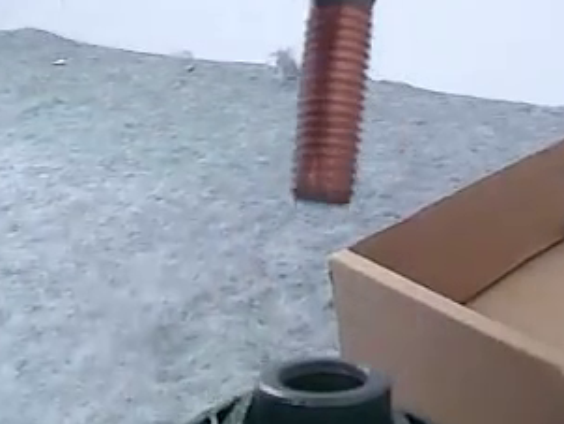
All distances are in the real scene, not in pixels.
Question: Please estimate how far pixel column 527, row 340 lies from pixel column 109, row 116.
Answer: 32.1 centimetres

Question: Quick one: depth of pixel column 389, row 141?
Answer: 39.3 centimetres

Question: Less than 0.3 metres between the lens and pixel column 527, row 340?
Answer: Yes

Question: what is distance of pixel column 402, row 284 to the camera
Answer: 19.8 centimetres

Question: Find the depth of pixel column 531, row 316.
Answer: 25.0 centimetres

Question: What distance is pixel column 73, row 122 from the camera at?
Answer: 45.1 centimetres

